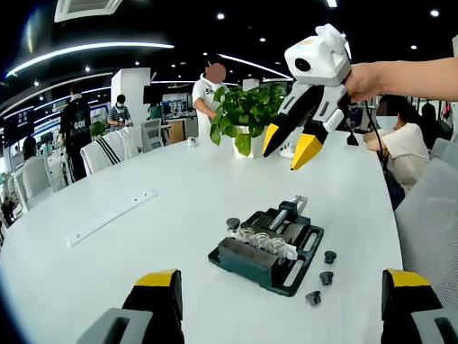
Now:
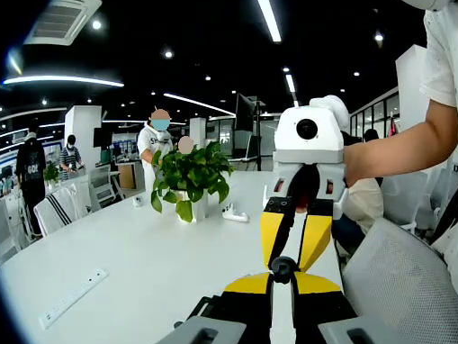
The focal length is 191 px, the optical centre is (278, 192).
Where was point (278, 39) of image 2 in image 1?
[334, 4]
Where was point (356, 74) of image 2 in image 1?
[413, 47]
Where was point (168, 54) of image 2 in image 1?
[220, 16]
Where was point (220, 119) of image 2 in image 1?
[274, 81]
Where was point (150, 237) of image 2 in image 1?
[205, 167]
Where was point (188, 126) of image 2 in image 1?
[241, 86]
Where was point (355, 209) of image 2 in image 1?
[407, 172]
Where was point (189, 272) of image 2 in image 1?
[244, 193]
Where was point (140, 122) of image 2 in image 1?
[191, 82]
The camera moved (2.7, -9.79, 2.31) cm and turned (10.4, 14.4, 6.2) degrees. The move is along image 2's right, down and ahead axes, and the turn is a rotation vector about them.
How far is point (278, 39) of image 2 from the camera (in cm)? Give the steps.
In image 1: (334, 4)
Lens distortion: too large to triangulate
Estimated depth ~ 192.2 cm
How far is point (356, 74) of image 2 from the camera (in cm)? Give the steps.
In image 1: (413, 47)
Lens distortion: too large to triangulate
Estimated depth ~ 333.2 cm
